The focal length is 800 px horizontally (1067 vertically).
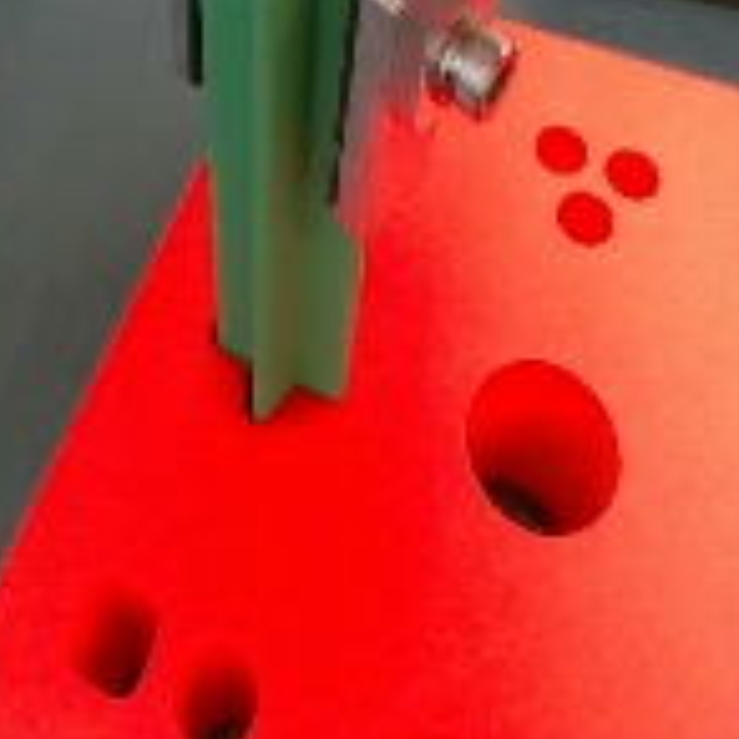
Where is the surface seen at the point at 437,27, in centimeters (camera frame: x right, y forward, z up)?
(0.9, 10.5, 3.4)

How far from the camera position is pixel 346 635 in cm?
17.3

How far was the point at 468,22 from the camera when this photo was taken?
0.349 ft

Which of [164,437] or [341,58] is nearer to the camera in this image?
[341,58]

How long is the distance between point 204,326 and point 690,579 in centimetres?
11.9

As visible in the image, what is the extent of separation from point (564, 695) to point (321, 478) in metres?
0.060

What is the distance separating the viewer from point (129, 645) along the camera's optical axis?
0.600 ft

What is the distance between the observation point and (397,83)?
11.2 centimetres

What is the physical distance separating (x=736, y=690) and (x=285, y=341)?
0.105 meters

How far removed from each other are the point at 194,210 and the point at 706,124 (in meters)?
0.150

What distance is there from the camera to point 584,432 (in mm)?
210

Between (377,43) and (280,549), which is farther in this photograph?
(280,549)

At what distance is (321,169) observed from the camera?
0.148 meters

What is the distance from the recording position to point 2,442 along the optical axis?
242 millimetres

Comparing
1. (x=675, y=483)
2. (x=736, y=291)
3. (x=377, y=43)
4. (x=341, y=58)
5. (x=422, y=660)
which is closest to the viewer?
(x=377, y=43)

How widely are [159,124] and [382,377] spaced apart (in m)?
0.151

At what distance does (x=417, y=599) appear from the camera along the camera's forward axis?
17.8 cm

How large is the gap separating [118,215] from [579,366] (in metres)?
0.167

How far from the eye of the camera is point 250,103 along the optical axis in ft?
0.477

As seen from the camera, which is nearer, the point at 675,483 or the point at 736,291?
the point at 675,483

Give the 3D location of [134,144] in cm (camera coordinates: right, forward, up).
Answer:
(-9.1, 29.7, 6.6)

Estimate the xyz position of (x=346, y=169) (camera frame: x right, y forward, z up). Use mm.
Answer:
(-4, 127, 24)

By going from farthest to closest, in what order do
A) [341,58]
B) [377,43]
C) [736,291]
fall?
[736,291] > [341,58] > [377,43]
